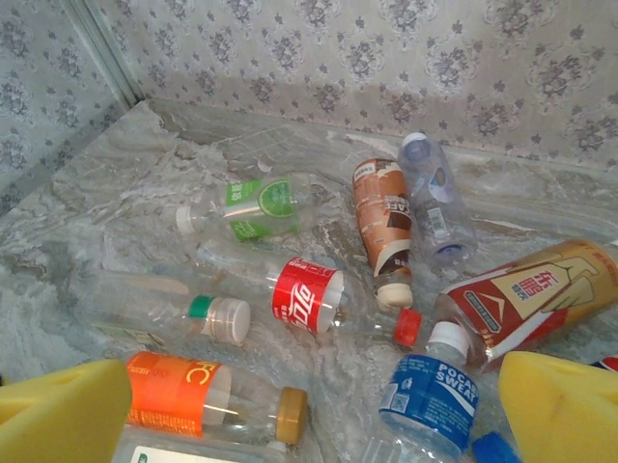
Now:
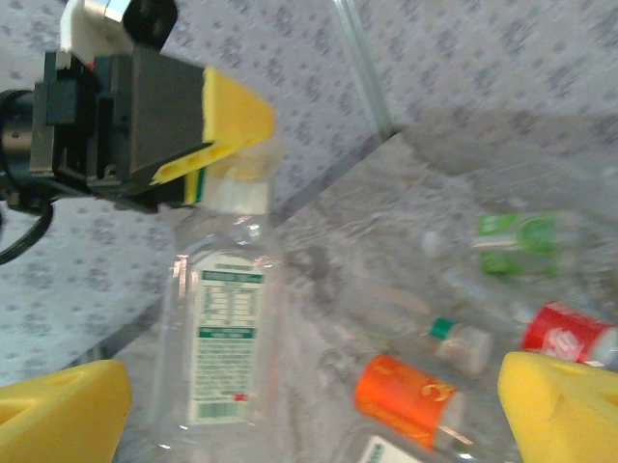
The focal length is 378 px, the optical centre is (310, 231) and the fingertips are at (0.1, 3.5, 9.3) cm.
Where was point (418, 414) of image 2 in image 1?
[183, 404]
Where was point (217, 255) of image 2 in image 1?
out of view
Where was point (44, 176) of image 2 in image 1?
out of view
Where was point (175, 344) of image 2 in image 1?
out of view
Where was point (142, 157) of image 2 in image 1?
out of view
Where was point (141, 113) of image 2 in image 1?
out of view
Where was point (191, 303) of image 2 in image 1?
out of view
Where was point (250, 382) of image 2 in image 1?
out of view
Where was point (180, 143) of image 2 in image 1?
out of view
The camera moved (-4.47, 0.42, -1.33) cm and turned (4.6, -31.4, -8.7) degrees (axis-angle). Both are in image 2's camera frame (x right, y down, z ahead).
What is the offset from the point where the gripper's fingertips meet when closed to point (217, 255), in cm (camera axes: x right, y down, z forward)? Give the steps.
Same point in image 1: out of view, so can't triangulate
Depth by eye ≈ 17.4 cm
Right of the camera = (x - centre x) * depth / focal length = (217 - 310) * 17.4 / 378 = -4.3 cm
Down from the camera = (y - centre y) * depth / focal length = (255 - 231) * 17.4 / 378 = 1.1 cm
Offset = (right, down, depth) - fingertips = (-4.3, 1.1, 17.4) - (0.1, 3.5, 9.3) = (-4.4, -2.4, 8.1) cm
Between the fingers? no
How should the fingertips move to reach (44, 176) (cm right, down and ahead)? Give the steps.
Same point in image 1: out of view, so can't triangulate
Depth by eye ≈ 15.5 cm
Right of the camera = (x - centre x) * depth / focal length = (44 - 310) * 15.5 / 378 = -10.9 cm
Down from the camera = (y - centre y) * depth / focal length = (176 - 231) * 15.5 / 378 = -2.3 cm
Offset = (right, down, depth) - fingertips = (-10.9, -2.3, 15.5) - (0.1, 3.5, 9.3) = (-11.0, -5.8, 6.2) cm
Between the fingers? no
